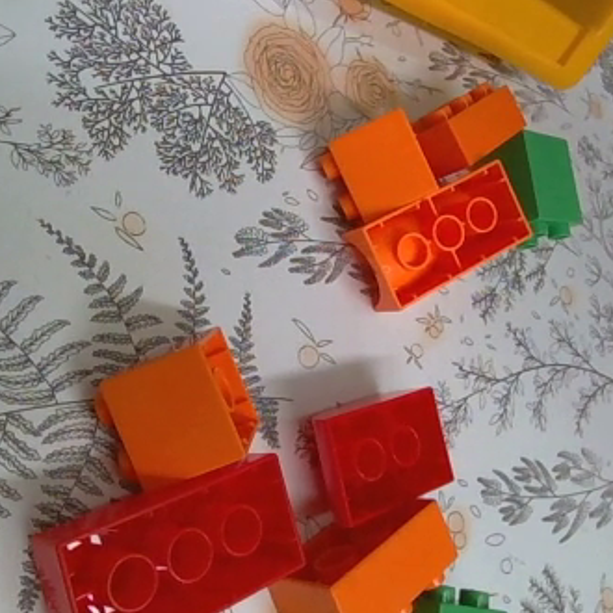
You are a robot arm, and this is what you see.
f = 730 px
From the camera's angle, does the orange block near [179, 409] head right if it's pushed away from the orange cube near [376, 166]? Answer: No.
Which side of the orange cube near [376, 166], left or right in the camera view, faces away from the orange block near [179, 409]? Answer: Right.
